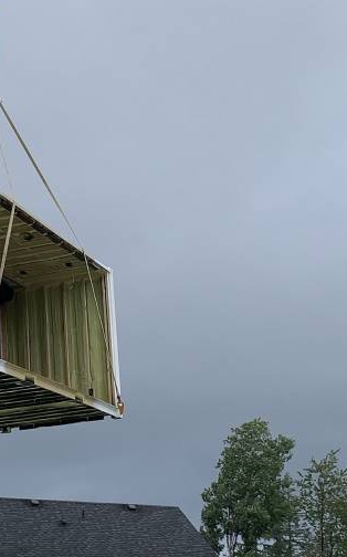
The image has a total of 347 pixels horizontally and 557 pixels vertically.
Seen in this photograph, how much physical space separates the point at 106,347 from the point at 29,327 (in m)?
1.12

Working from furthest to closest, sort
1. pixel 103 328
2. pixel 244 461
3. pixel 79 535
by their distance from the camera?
pixel 244 461 > pixel 79 535 > pixel 103 328

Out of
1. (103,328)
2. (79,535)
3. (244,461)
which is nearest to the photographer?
(103,328)

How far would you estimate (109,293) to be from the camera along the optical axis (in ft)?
44.2

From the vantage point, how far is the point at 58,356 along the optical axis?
44.7ft

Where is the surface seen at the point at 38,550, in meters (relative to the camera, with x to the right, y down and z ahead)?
(-4.03, 8.08, 35.11)

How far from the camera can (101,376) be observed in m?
13.4

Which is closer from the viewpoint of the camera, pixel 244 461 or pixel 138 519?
pixel 138 519

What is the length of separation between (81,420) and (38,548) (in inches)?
906

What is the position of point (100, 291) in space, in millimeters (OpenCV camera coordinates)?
(-848, 146, 13497)

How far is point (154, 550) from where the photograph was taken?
3747 cm

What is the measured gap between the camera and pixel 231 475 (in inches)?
2261

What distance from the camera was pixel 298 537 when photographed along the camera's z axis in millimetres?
55534

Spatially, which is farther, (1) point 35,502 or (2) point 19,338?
(1) point 35,502

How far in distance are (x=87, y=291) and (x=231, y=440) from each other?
44.9 metres

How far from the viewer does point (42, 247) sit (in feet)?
41.5

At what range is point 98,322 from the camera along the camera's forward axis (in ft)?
44.3

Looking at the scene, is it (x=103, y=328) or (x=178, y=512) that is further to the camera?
(x=178, y=512)

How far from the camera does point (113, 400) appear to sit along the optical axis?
13240 mm

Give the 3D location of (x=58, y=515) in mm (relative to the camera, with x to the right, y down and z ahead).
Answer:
(-3781, 7721, 38554)

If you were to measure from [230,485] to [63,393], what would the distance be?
151 ft

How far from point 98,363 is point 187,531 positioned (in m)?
27.0

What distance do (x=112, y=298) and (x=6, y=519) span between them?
2526cm
